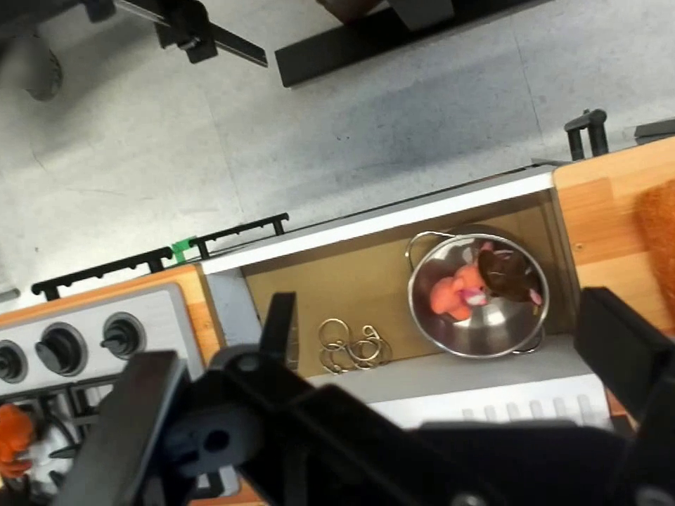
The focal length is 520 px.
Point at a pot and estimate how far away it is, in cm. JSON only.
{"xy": [495, 332], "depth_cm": 48.8}
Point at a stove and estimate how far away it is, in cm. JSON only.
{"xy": [94, 369], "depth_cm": 52.2}
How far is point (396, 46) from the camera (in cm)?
93.1
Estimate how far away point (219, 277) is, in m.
0.516
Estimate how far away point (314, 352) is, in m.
0.573
